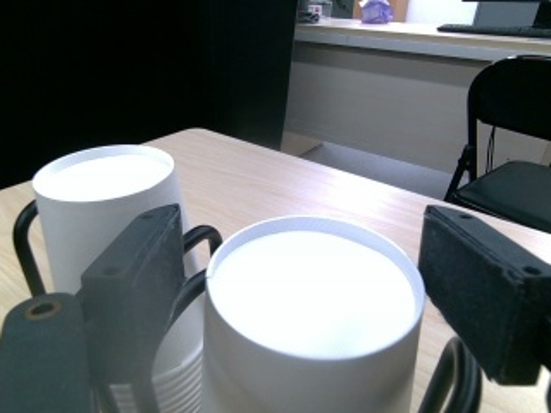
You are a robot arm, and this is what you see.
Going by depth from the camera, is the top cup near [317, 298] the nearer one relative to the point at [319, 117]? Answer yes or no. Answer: yes
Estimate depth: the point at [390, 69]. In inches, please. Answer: 56.5 in
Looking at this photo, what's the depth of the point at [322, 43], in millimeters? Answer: 1564 mm
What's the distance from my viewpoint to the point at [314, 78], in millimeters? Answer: 1650 mm
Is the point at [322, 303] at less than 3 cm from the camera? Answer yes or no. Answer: no
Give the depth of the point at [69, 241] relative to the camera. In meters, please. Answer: 0.133 m
